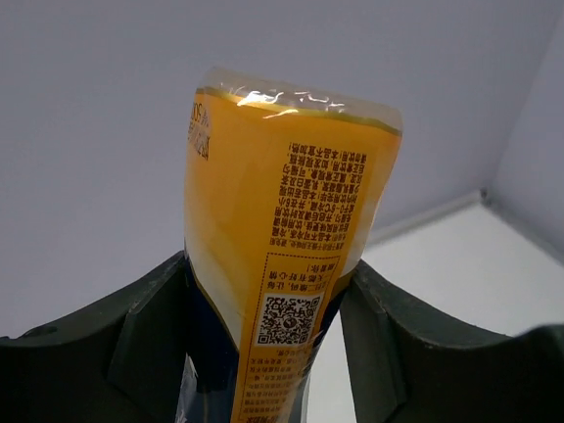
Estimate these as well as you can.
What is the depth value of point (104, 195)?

0.511 metres, roughly.

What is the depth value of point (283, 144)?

0.082 metres, roughly.

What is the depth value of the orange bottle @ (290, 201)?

0.088 metres, roughly.

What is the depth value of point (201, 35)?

0.442 metres, roughly.

